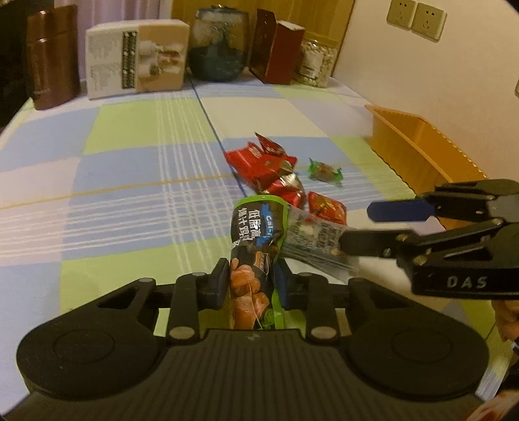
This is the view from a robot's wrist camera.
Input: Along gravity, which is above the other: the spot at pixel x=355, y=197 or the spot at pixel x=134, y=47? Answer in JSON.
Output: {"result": "spot at pixel x=134, y=47"}
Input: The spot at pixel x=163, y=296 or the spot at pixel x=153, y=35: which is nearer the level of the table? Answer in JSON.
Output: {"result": "spot at pixel x=163, y=296"}
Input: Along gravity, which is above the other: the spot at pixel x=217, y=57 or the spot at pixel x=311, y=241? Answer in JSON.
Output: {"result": "spot at pixel x=217, y=57"}
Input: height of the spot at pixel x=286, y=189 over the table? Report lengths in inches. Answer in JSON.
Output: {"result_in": 1.0}
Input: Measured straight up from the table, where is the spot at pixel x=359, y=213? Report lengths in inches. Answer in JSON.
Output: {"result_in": 0.0}
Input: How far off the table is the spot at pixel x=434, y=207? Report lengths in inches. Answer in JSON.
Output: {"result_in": 3.2}
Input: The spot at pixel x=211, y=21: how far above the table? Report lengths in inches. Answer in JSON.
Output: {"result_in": 5.2}
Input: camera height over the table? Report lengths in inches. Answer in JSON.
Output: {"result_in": 6.4}
